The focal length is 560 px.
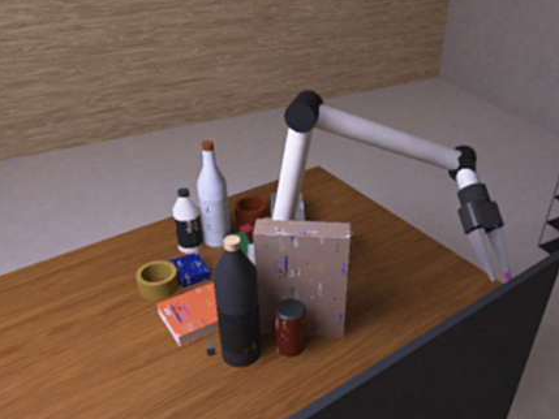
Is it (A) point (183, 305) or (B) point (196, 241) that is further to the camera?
(B) point (196, 241)

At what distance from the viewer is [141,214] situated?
2912mm

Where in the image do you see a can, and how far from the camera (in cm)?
(291, 327), 117.8 cm

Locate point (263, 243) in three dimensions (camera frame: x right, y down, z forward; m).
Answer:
(-0.032, 0.071, 1.154)

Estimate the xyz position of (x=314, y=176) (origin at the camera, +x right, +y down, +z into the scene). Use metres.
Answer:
(0.120, -0.113, 1.920)

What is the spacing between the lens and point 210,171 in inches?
58.26

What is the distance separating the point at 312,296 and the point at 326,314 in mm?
62

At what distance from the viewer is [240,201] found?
5.587 ft

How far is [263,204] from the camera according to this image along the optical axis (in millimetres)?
1680

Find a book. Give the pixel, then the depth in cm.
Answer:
(190, 314), 131.8 cm

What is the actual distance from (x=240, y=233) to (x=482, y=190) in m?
0.664

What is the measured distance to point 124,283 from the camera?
146.4 cm

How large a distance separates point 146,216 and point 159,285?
1.561 meters

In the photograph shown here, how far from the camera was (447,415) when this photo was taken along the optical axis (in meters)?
1.279

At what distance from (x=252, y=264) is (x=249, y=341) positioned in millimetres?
181

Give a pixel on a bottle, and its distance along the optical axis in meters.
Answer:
(188,223), 1.513 meters

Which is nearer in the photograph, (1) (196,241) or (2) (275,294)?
(2) (275,294)

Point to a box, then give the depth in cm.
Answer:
(190, 270), 145.6 cm

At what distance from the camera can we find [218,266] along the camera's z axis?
110.3 centimetres

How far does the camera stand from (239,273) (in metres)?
1.087
